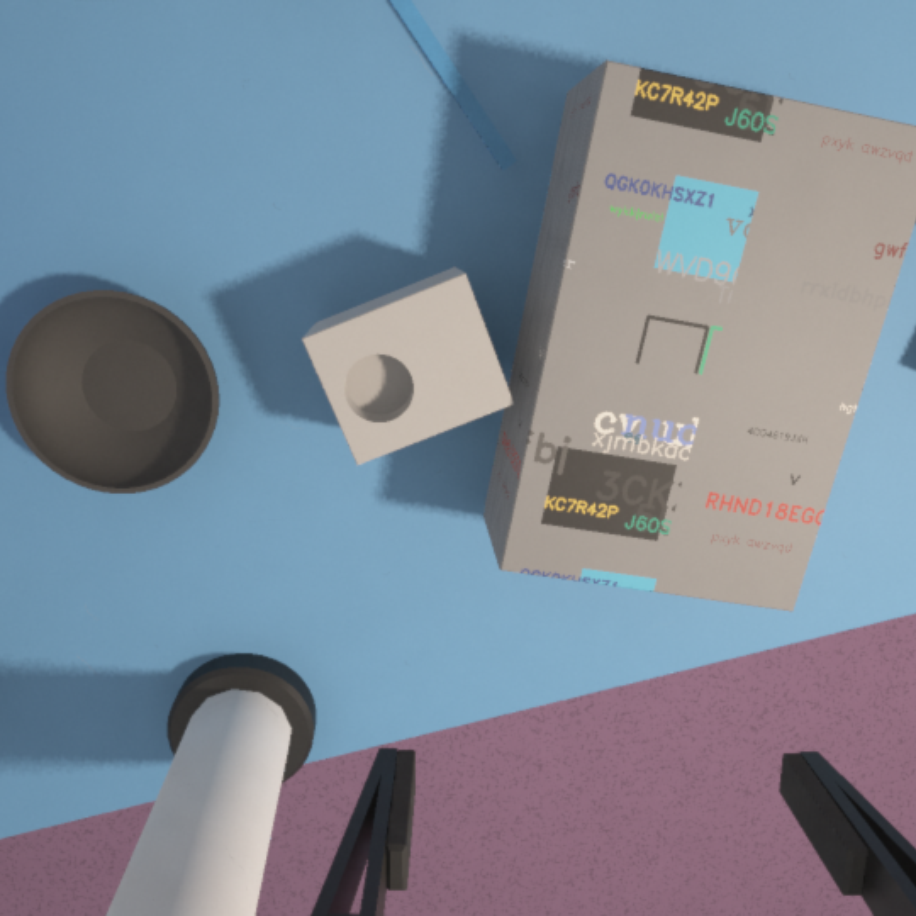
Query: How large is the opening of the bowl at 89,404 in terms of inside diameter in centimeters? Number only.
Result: 10.3
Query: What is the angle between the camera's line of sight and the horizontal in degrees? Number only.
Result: 74
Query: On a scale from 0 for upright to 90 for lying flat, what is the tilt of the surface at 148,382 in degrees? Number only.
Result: 90
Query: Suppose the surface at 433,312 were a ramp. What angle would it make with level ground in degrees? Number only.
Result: 0
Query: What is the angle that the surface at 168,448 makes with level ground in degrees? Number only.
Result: 37
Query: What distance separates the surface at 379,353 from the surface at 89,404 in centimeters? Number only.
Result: 18.3
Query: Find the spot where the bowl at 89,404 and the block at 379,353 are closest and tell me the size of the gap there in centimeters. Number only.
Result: 5.6
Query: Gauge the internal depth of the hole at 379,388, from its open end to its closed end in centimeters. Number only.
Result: 1.9
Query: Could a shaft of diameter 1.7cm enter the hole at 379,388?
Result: yep
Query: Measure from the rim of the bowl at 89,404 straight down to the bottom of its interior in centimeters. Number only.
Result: 2.7
